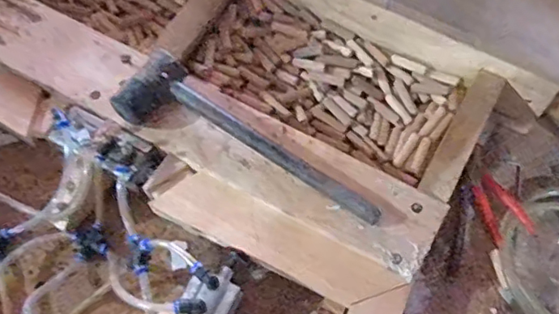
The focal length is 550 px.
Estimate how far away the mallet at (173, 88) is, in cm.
62.2
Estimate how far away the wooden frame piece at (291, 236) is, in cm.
61.9
